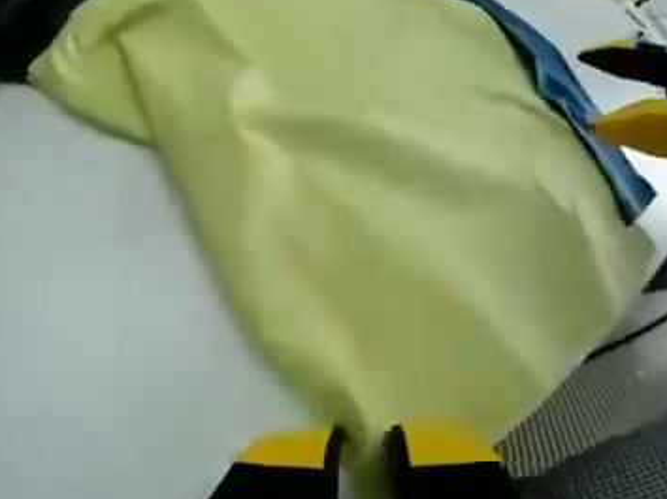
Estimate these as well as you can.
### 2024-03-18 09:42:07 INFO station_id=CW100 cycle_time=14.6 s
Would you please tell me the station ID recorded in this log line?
The station ID is CW100.

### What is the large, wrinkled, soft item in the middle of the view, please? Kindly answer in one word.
Fabric

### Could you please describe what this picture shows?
A piece of yellow-green fabric lies on a white surface, with its near edge between the yellow and black tips of a gripper and a strip of blue material along its far right side.

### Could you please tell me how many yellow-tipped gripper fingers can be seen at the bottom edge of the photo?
There are two at the bottom edge.

### What's the range from the camera to the point at pixel <355, 155>, in inches? Number only.
6.9

### How much distance lies between the point at pixel <355, 155> and the spot at <270, 304>, point to point, in inches? Number only.
3.1

